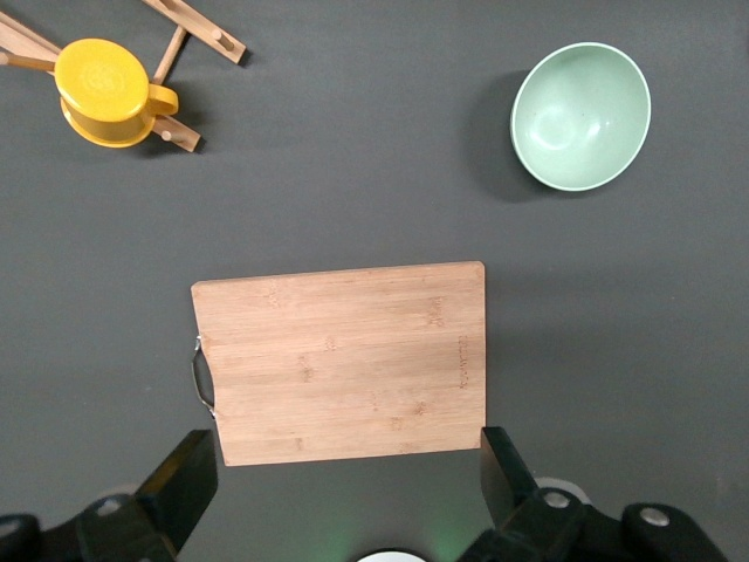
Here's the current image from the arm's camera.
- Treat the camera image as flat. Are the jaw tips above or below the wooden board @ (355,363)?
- Below.
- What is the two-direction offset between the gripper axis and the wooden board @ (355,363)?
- 0.7 inches left; 2.4 inches down.
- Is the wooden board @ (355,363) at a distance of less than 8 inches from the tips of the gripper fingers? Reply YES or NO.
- NO.
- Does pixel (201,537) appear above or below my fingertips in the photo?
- Below.
